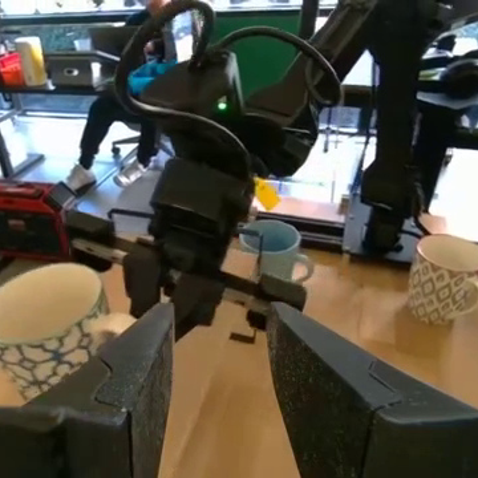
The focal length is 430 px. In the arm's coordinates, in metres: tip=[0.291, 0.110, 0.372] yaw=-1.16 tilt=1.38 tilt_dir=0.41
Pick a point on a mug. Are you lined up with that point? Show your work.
Mug: pixel (49, 325)
Spot straight below the gripper: below the image
Offset right in the image ≈ -0.113 m
Offset up in the image ≈ 0.159 m
Image right, in the arm's axes = (cos(yaw), sin(yaw)) = (cos(-1.16), sin(-1.16)) = (0.399, -0.917)
Image up, in the arm's axes = (-sin(yaw), cos(yaw)) = (0.917, 0.399)
Move = offset right × image right + offset up × image up = -0.113 × (0.399, -0.917) + 0.159 × (0.917, 0.399) = (0.101, 0.167) m
Target = tip + move = (0.291, 0.110) + (0.101, 0.167) = (0.392, 0.277) m
Length of the move = √(0.101² + 0.167²) = 0.195 m
Lined up (within 0.02 m)? 0.195 ≥ 0.02, so no
